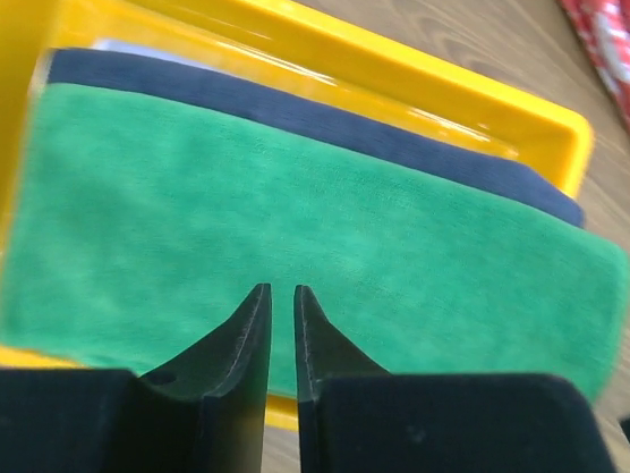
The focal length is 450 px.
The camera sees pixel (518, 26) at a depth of 13.6 in.
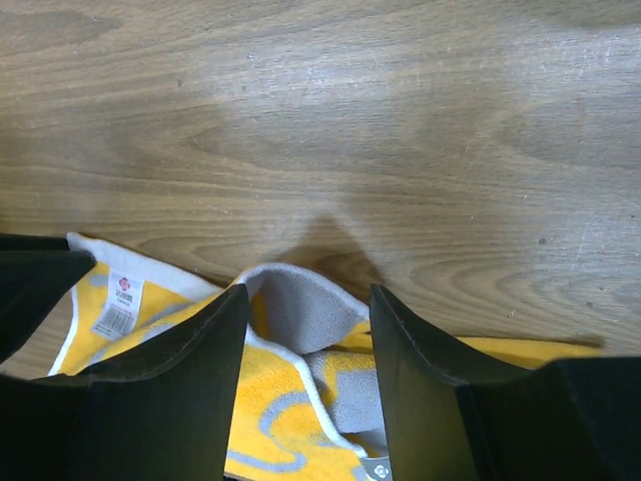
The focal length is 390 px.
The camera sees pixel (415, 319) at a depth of 4.2 in.
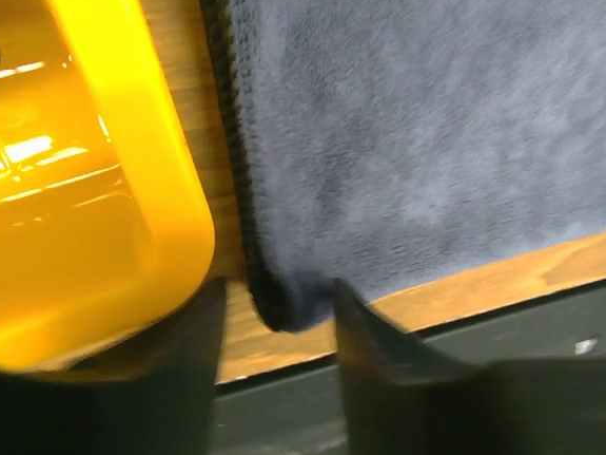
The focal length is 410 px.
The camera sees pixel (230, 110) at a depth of 5.2 in.
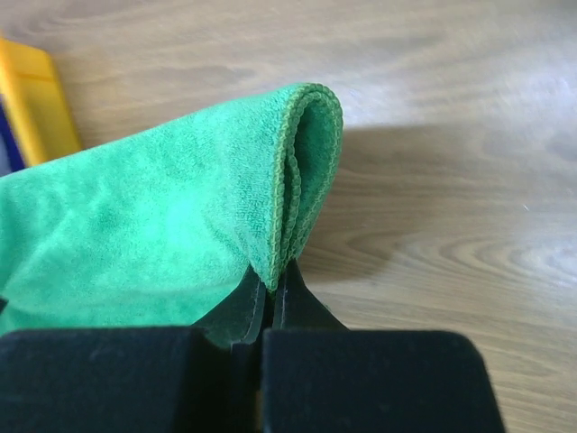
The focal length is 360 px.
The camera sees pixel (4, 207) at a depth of 8.5 in.
